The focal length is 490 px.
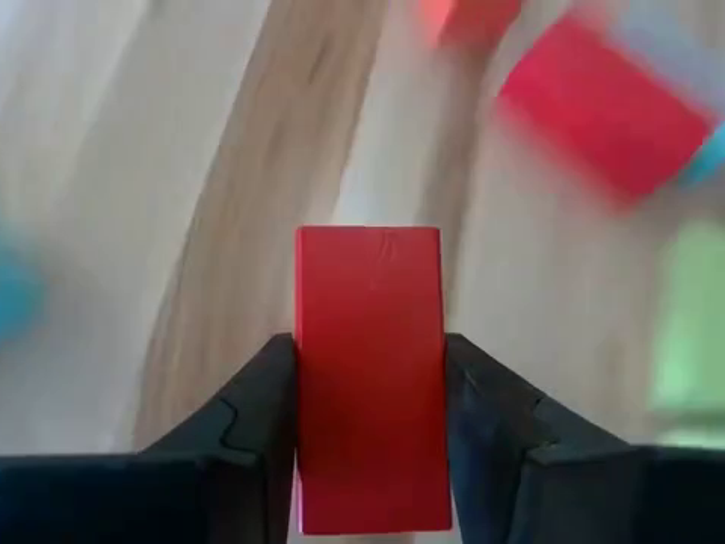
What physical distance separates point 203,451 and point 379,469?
0.041 meters

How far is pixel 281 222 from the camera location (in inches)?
6.19

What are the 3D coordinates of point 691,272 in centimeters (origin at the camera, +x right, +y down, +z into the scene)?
(10.3, 0.0, 16.3)

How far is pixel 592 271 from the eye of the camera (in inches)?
6.75

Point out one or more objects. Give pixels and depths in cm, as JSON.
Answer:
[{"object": "red bar block", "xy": [369, 348], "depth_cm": 9.5}]

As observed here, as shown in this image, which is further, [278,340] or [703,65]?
[703,65]

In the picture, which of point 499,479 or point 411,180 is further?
point 411,180

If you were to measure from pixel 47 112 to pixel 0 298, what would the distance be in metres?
0.069

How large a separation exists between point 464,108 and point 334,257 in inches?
4.37

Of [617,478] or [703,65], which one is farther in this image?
[703,65]

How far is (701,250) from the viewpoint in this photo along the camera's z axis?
0.165m

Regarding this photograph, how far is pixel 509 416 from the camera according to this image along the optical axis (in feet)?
0.236

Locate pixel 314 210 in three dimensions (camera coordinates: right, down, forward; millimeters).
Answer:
(-16, -20, 160)

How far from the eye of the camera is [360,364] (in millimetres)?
93

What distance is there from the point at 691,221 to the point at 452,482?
150 millimetres

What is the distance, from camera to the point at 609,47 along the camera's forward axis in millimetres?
163

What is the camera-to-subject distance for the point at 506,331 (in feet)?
0.523

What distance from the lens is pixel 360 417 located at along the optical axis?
0.091m
